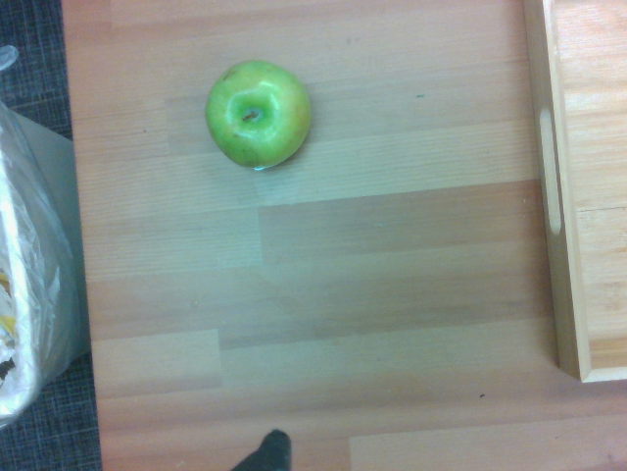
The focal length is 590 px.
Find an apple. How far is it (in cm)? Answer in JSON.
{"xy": [258, 112], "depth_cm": 37.4}
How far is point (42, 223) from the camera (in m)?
0.561
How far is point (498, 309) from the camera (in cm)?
41.2
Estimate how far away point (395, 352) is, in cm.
41.3
